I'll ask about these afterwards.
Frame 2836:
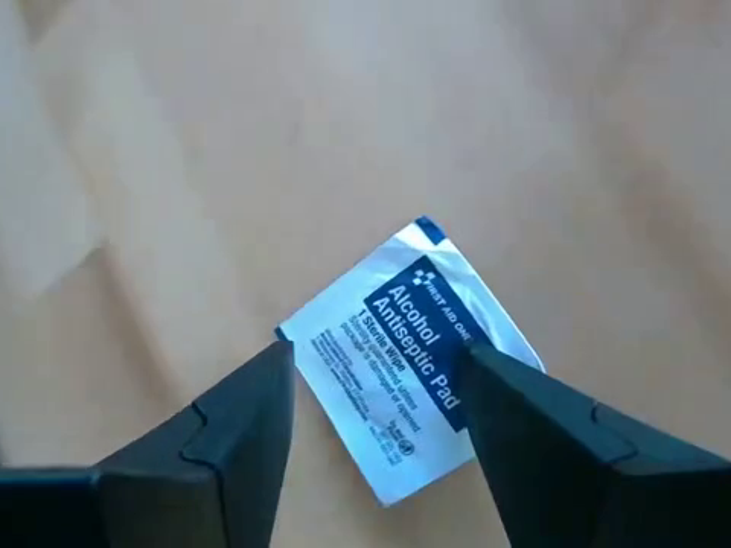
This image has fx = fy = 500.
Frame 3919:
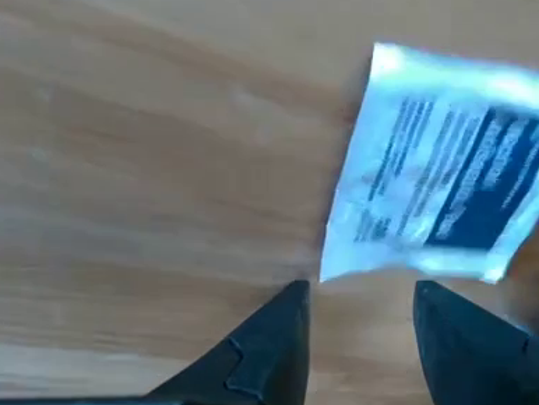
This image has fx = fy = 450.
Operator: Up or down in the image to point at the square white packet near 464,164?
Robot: Up
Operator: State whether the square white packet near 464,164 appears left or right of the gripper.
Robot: Right
